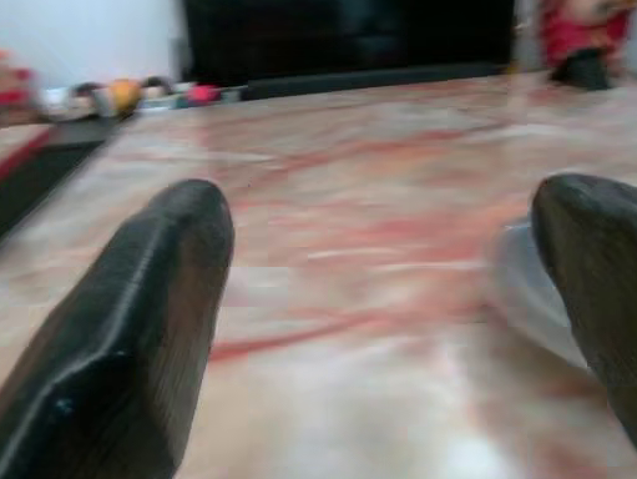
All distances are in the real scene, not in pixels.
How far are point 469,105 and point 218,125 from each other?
0.407m

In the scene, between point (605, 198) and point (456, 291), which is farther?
point (456, 291)

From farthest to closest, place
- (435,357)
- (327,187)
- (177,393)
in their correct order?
(327,187) → (435,357) → (177,393)

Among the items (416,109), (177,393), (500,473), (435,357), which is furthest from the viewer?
(416,109)

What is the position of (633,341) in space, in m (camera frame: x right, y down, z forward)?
(0.045, 0.015, 0.070)

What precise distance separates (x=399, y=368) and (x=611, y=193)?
173mm

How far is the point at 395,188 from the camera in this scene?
0.466 meters

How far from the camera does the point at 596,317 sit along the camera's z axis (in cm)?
7.9

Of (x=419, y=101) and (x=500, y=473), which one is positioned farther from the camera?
(x=419, y=101)

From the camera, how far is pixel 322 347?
0.262m

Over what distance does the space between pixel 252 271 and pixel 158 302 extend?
291 millimetres

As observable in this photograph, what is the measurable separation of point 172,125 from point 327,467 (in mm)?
740

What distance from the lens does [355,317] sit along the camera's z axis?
0.283 meters

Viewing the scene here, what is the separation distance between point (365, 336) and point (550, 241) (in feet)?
0.599

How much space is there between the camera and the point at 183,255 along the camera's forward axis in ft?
0.227

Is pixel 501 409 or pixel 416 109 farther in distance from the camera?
pixel 416 109

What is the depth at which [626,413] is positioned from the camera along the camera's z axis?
0.074 meters

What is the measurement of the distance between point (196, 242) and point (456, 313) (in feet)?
0.730

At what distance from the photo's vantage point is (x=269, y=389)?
235mm

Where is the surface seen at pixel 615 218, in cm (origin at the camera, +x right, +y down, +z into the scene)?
(4.4, -0.3, 7.2)

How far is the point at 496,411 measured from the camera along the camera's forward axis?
20.5 centimetres

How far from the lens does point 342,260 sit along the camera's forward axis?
35.0 centimetres

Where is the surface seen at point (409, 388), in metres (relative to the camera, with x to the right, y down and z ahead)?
(0.041, 0.067, 0.224)
